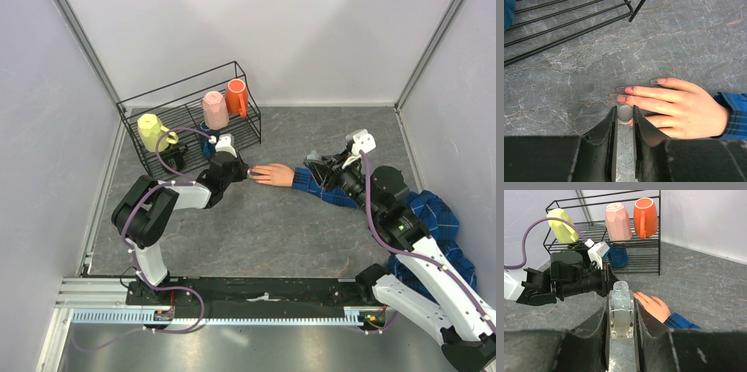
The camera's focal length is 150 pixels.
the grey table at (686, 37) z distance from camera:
11 inches.
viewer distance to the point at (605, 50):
8 inches.
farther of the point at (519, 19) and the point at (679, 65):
The point at (679, 65).
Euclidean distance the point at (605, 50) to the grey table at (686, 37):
7 inches.
